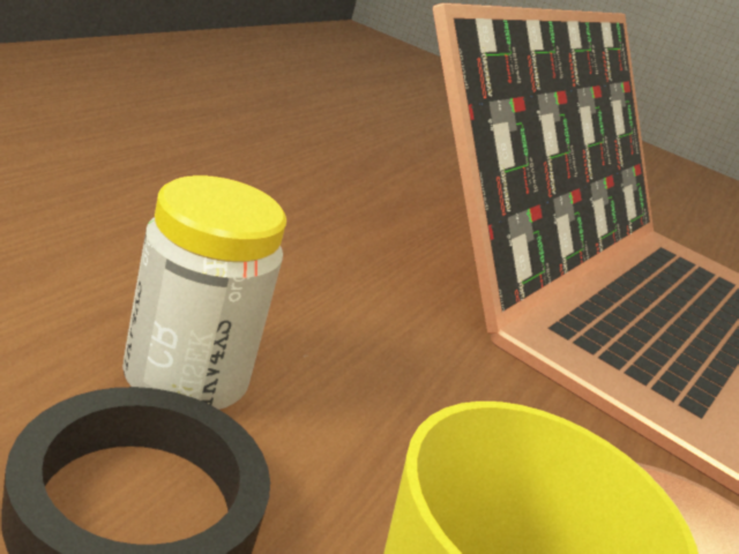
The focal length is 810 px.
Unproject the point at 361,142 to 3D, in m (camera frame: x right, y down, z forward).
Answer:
(-0.008, -0.135, 0.809)

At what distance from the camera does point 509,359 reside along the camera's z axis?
0.522 m

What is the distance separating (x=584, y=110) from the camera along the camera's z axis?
2.181ft

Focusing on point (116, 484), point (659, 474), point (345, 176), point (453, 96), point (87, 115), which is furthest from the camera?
point (345, 176)

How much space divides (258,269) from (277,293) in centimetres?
15.3

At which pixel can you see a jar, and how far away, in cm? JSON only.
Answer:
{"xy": [204, 289], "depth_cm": 35.0}

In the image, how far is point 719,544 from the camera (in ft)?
1.275

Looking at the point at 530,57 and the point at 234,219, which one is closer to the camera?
the point at 234,219

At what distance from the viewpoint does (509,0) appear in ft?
3.927

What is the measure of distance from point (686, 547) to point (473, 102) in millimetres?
339

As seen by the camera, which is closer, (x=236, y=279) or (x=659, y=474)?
(x=236, y=279)

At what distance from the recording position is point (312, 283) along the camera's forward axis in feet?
1.754

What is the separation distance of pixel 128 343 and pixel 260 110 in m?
0.464

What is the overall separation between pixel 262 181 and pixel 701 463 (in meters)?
0.384

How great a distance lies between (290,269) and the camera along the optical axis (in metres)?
0.542

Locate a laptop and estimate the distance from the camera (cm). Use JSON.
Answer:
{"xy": [587, 231], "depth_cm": 65.5}

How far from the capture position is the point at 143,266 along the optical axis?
0.364 m

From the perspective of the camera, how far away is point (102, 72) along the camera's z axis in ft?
2.529

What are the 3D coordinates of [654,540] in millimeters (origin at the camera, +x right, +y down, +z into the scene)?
(89, 82, 252)
